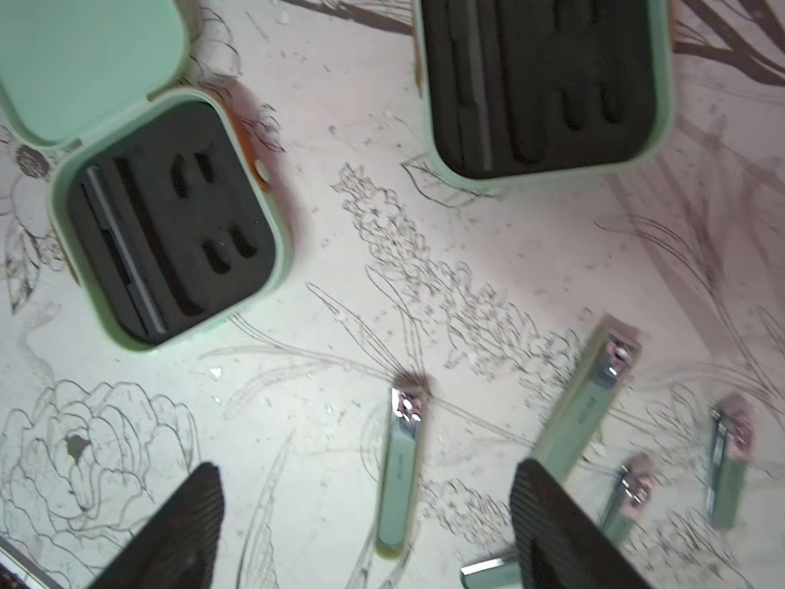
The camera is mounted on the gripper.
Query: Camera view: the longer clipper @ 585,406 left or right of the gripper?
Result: Right.
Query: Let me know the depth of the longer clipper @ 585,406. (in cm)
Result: 19.7 cm.
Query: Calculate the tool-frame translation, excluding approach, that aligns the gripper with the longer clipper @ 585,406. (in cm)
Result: 10.1 cm to the right and 6.2 cm down.
